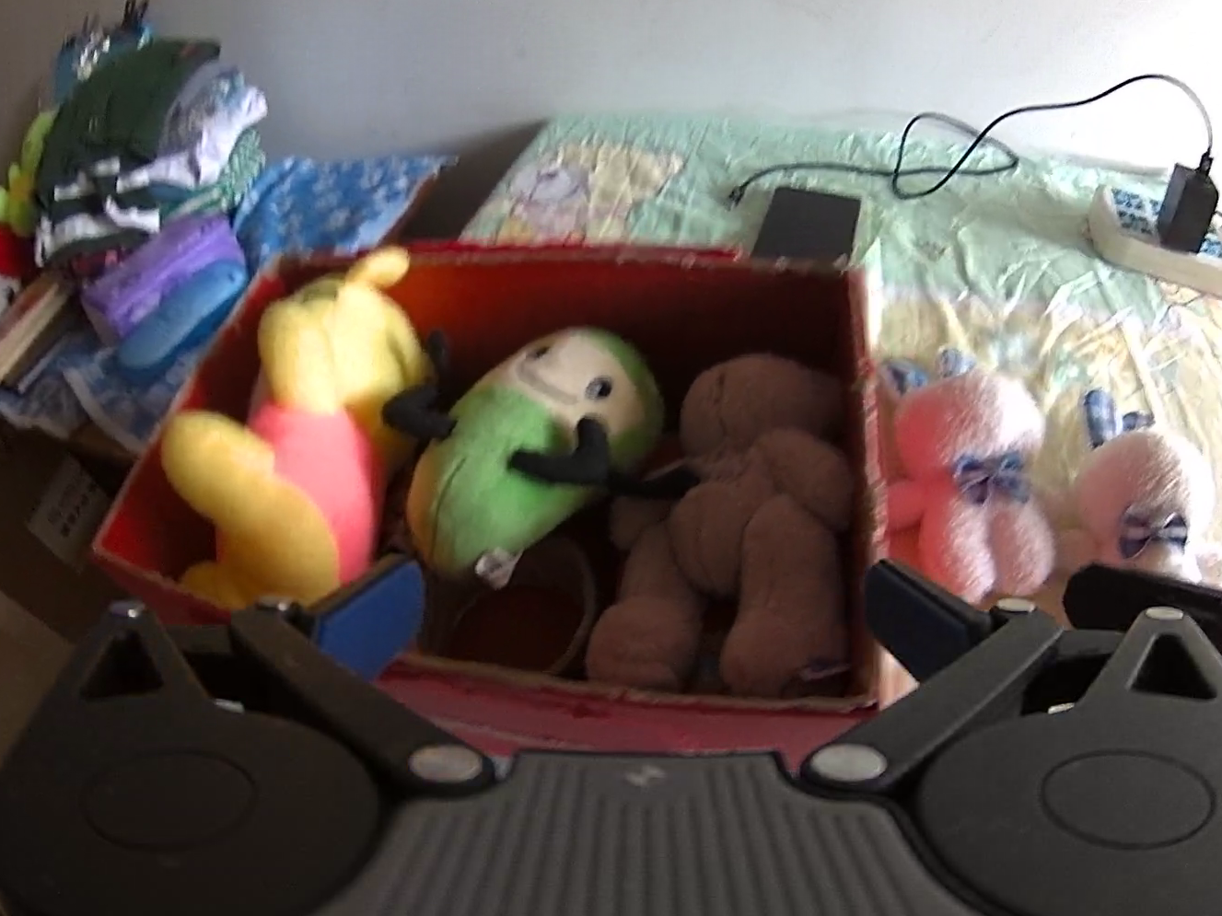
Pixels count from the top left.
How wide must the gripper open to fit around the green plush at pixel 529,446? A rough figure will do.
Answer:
6cm
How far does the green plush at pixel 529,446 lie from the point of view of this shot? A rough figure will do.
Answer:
25cm
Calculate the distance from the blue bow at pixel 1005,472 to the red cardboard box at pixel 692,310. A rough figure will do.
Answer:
17cm
